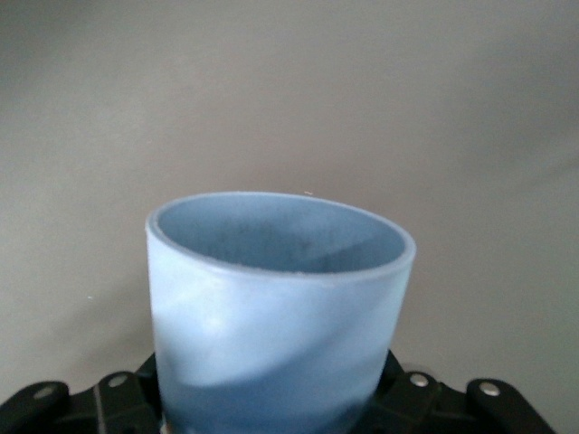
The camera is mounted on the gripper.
(1) How far back from the lens is the cup seen at (277, 297)?
A. 1.7 inches
B. 3.0 inches
C. 1.0 inches
Solution: B.
(2) How long would a straight line from the spot at pixel (71, 267) to the cup seen at (277, 297) be?
A. 11.7 inches
B. 2.9 inches
C. 5.8 inches
D. 23.3 inches
Solution: D.
(3) From where this photo was taken, how far away is the spot at pixel (202, 14)?
A. 14.3 inches
B. 7.6 inches
Solution: A.
(4) Given 11 inches, is the spot at pixel (71, 267) nearer the camera than that?
A. No
B. Yes
Solution: A.
